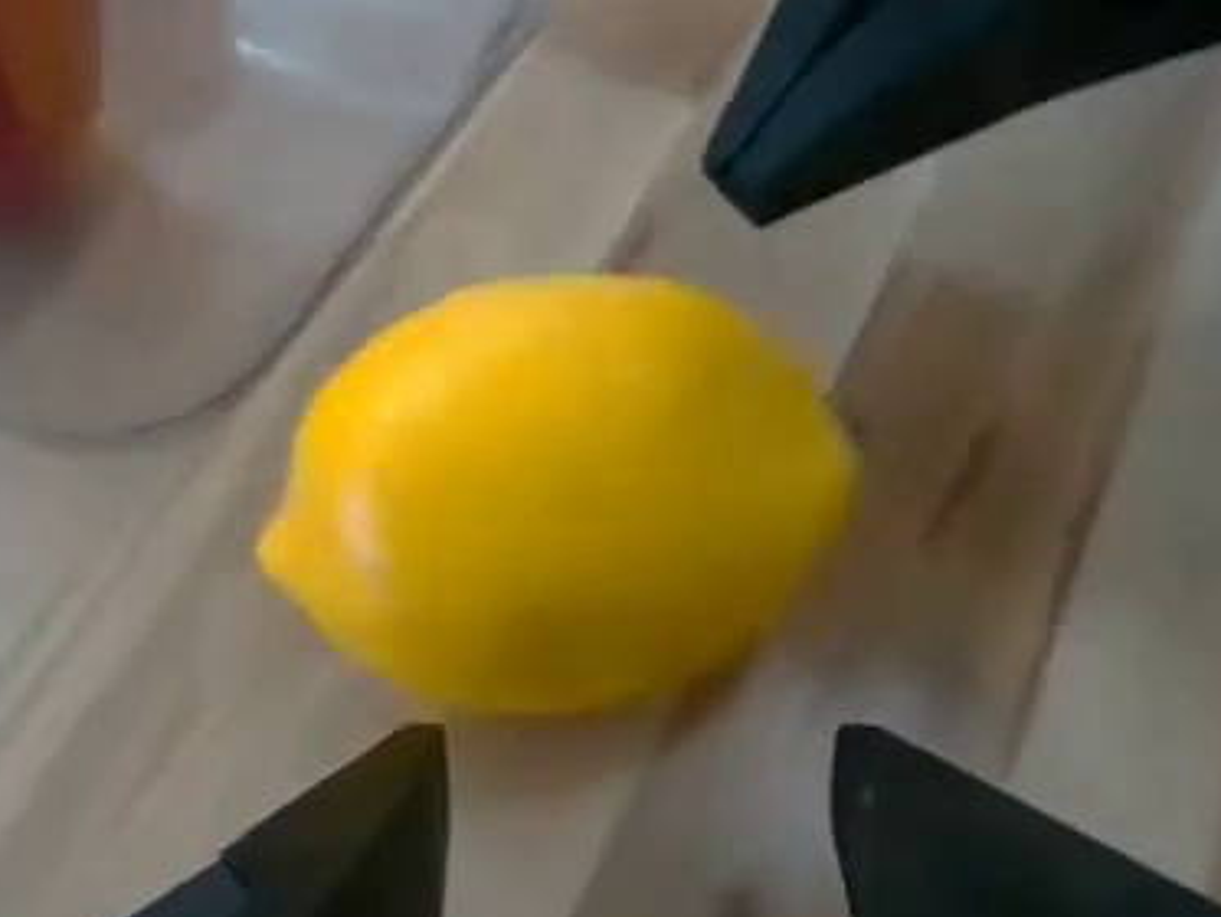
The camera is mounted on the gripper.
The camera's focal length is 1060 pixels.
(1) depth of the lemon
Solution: roughly 11.4 cm
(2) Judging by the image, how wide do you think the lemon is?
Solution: roughly 5.9 cm
